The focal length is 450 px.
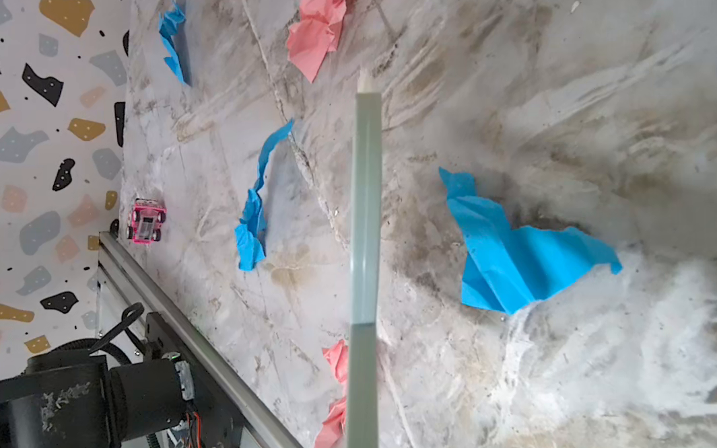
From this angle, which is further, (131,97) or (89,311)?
(89,311)

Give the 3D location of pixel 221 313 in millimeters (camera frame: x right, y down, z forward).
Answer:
(-120, 75, 390)

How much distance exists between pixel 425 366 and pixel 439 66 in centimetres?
14.0

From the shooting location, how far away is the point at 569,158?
0.18 meters

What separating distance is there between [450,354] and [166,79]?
15.62 inches

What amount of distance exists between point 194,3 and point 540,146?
0.35m

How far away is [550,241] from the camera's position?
0.581ft

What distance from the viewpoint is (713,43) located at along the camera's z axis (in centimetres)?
15.3

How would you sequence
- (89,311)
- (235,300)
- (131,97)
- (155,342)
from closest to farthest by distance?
1. (235,300)
2. (155,342)
3. (131,97)
4. (89,311)

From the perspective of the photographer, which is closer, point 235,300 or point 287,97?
point 287,97

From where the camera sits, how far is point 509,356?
196mm

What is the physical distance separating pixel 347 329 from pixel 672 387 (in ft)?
0.55

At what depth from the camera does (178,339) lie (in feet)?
1.45

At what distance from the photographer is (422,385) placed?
0.23 m

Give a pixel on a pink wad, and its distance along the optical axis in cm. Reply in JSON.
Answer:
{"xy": [326, 15], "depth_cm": 28.2}

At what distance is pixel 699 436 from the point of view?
14.6cm

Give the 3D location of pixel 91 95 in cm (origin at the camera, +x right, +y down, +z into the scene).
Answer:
(-34.0, -14.9, 60.4)

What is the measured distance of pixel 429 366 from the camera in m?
0.23
